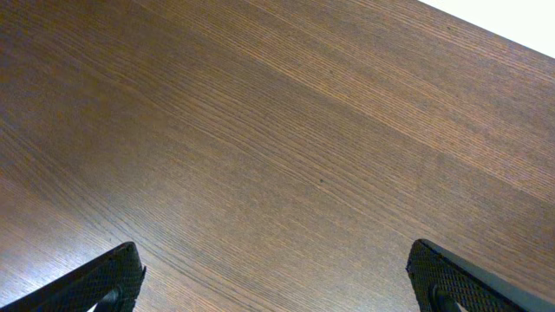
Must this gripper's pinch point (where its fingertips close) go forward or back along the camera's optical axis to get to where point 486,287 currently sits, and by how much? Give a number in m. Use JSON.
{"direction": "back", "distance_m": 0.033}

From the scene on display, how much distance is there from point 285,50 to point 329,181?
0.167 metres

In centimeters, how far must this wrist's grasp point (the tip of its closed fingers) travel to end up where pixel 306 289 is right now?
26.2

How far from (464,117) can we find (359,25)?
0.162 meters

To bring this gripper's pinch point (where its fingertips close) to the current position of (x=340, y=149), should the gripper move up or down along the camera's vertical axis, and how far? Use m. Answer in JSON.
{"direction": "up", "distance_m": 0.042}

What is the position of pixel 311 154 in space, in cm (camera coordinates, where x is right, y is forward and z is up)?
(3.9, 33.4, 0.3)

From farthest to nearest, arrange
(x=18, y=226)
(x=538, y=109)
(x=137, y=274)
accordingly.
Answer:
(x=18, y=226) > (x=538, y=109) > (x=137, y=274)

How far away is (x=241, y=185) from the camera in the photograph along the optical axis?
34.0 centimetres

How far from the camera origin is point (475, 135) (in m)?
0.318

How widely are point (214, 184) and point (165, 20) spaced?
22.1 cm

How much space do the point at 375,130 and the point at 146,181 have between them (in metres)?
0.287

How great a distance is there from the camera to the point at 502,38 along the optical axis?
0.320 meters

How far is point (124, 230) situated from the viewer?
0.350 meters

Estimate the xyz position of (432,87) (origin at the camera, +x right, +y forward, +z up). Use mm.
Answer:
(178, 325, 80)

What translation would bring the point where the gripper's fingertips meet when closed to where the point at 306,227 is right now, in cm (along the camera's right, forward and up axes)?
(3.3, 23.5, -4.9)

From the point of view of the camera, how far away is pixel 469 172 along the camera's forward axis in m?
0.316

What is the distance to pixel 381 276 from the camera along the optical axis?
1.047ft

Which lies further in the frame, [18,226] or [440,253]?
[18,226]

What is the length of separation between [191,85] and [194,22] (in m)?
0.082

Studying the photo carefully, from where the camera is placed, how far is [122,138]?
0.357m

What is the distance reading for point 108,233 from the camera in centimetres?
35.1

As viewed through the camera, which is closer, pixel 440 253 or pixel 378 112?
pixel 440 253

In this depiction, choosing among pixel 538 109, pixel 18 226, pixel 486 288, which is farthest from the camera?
pixel 18 226

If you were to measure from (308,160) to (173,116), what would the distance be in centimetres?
17.6

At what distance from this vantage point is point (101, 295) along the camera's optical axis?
7.4cm

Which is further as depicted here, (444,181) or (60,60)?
(60,60)

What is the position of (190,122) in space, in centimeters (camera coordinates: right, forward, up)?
(-11.0, 35.0, 4.3)
